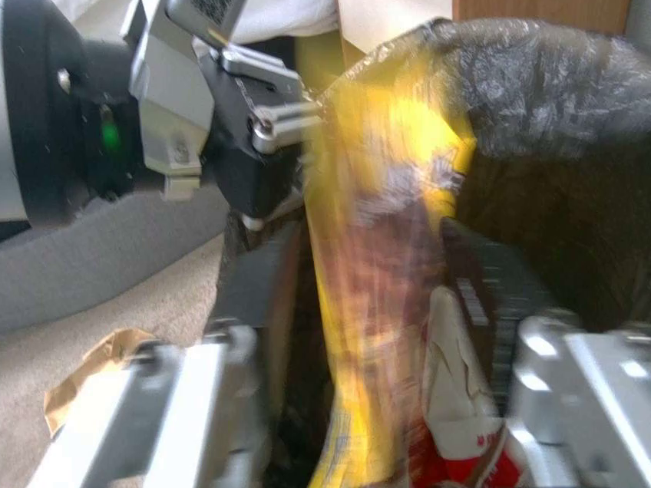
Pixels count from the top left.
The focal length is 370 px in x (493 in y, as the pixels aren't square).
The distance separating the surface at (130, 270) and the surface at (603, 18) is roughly 36.6in.
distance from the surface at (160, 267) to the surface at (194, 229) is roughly 4.0in
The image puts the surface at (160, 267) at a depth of 33.8in.
